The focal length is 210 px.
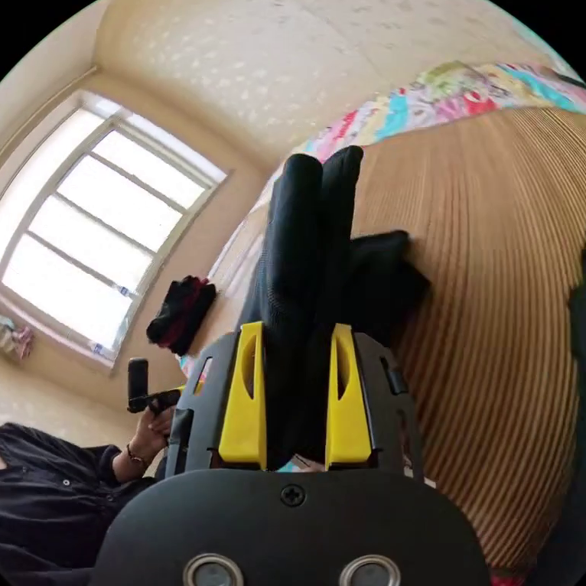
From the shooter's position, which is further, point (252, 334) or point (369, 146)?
point (369, 146)

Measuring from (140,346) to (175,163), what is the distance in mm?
1557

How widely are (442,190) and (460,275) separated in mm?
193

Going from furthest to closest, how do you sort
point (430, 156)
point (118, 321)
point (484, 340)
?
point (118, 321) → point (430, 156) → point (484, 340)

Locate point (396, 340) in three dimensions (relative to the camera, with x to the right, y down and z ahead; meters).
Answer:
(0.123, 0.052, 0.233)

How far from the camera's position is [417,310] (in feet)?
0.77

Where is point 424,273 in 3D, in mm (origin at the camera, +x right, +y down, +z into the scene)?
(172, -31, 255)

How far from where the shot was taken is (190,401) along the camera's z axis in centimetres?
6.9

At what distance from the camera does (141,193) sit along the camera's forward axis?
144.7 centimetres

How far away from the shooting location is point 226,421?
0.205 ft

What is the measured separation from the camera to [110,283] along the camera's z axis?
1.32m

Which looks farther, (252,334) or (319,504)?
(252,334)

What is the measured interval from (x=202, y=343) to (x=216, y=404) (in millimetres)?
737

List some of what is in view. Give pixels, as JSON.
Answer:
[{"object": "striped brown mat", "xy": [506, 277]}]

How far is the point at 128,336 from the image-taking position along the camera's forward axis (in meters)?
1.30

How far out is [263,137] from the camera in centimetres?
149.9

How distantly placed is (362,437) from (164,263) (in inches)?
68.05

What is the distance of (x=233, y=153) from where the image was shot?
169.6 cm
